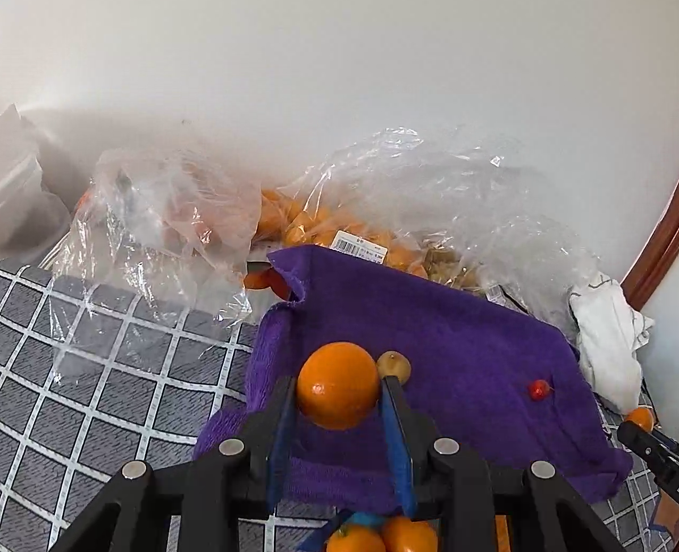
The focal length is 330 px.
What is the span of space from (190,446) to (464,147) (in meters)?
0.347

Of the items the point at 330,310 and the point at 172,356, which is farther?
the point at 330,310

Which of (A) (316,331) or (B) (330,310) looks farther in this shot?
(B) (330,310)

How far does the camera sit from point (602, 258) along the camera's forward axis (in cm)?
49.1

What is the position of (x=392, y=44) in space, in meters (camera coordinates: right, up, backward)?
(0.061, 0.270, -0.307)

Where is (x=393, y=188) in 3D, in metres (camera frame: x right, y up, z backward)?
(0.062, 0.102, -0.368)

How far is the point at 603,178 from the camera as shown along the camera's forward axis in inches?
15.60

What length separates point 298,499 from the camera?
153mm

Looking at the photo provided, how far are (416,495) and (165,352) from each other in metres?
0.200

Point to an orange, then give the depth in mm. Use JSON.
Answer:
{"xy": [338, 385], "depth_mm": 104}

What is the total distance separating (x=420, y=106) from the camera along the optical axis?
0.352 meters

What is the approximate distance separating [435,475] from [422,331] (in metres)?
0.248

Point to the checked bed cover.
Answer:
(50, 390)

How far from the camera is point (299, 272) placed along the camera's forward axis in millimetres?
266

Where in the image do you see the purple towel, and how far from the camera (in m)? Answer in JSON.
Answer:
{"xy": [449, 337], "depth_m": 0.313}

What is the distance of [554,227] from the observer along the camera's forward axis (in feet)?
1.231

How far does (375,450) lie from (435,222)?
28.4cm

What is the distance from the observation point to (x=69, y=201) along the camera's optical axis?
1.248 ft

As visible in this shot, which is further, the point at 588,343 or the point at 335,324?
the point at 588,343

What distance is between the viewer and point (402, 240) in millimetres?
371
